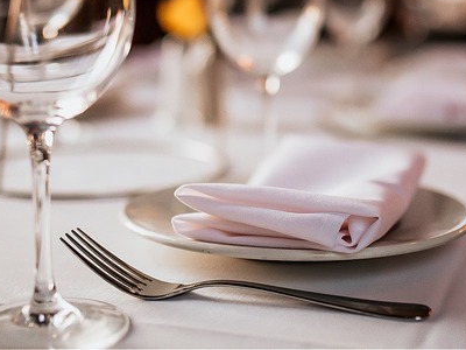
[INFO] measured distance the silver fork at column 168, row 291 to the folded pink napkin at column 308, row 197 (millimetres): 85
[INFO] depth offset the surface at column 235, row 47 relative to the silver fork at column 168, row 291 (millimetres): 318
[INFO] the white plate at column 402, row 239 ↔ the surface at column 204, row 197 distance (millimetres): 105
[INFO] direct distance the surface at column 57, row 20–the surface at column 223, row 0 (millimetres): 343
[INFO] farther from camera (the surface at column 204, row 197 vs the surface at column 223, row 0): surface at column 223, row 0
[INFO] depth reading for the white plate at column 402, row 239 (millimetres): 711
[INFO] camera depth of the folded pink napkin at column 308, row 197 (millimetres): 695
